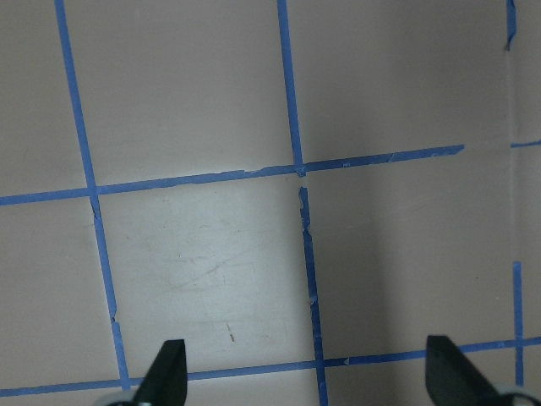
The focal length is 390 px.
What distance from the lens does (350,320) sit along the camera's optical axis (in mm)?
469

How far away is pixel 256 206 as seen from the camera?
1.479 ft

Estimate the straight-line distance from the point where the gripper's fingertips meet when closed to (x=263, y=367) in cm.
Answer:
34.9

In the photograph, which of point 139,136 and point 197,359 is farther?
point 197,359

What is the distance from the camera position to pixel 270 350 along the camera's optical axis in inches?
18.72

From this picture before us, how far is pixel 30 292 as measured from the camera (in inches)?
18.39

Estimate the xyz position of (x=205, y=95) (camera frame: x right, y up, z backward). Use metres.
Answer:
(-0.074, 0.121, -0.433)

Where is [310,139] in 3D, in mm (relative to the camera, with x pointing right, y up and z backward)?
(42, 72, -439)

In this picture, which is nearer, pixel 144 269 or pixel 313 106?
pixel 313 106

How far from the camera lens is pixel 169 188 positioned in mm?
448

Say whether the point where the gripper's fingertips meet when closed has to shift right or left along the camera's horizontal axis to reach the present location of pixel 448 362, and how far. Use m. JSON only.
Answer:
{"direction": "right", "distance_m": 0.044}

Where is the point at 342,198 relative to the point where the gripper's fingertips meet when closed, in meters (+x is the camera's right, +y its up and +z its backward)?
(0.068, 0.065, -0.288)

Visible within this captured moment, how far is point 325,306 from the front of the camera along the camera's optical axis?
0.47 meters

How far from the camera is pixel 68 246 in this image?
1.505 feet

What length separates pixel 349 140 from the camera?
0.44 meters

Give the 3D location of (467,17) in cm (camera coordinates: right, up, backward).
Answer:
(20.9, 20.1, -41.9)

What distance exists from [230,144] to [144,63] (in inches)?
5.01

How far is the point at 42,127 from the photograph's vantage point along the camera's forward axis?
439mm

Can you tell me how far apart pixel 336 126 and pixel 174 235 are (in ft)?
0.73

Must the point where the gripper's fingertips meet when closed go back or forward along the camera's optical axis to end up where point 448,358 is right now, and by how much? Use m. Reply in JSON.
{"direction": "back", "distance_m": 0.034}

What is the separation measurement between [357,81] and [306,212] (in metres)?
0.15

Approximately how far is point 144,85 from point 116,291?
241 mm

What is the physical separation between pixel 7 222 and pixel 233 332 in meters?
0.29

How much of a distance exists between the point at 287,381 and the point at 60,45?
0.47m
